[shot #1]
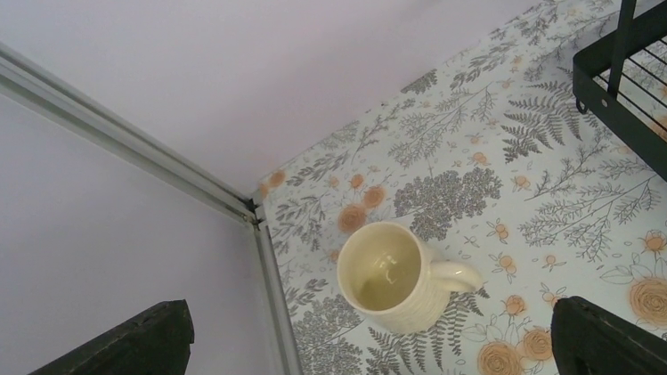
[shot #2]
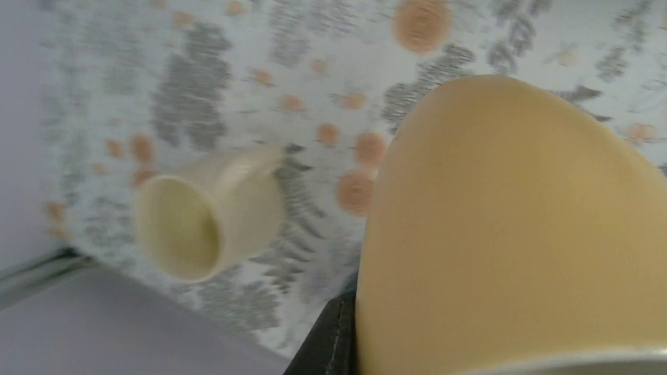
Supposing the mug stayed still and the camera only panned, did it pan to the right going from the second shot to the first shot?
No.
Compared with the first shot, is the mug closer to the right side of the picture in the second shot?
No.
